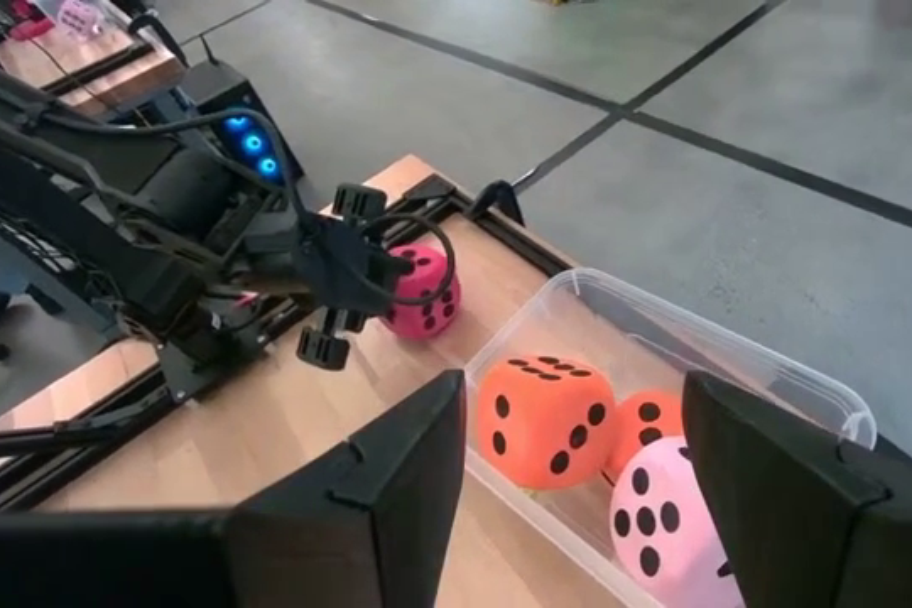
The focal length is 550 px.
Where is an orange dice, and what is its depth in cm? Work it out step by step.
Location: (544, 399)
Opposite edges: (477, 423), (617, 423)
Span in pixels = 617 - 477 = 140 px
Physical span ≈ 10.4 cm
Depth = focal length * physical span / span in pixels = 550 * 10.4 / 140 = 40.9 cm
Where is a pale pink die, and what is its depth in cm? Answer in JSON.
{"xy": [664, 537], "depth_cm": 31.8}
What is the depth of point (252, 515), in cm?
3.8
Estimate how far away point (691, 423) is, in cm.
10.2
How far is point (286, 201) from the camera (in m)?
0.442
